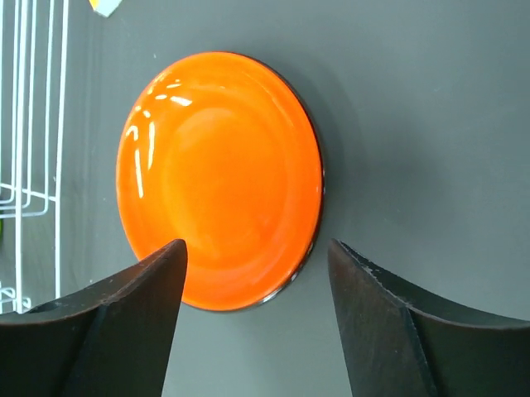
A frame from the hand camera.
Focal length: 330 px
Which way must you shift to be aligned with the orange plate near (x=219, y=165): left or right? Left
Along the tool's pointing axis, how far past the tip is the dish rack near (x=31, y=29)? 25.4cm
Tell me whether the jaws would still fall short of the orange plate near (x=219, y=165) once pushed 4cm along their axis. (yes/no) Yes
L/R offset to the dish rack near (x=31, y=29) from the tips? Left by 22.5cm
